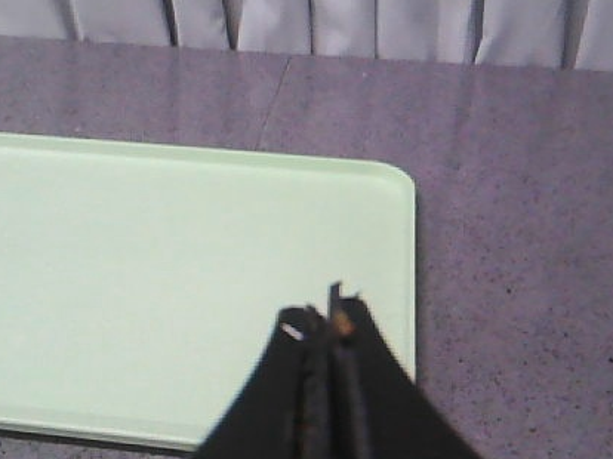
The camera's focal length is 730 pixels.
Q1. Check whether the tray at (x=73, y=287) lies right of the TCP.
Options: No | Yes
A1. No

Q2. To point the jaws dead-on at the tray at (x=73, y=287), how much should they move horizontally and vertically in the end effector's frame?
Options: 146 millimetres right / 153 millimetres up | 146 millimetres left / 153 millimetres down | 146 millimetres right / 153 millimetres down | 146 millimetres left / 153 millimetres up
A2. 146 millimetres left / 153 millimetres down

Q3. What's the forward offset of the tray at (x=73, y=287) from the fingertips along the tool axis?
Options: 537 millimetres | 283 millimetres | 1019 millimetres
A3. 283 millimetres

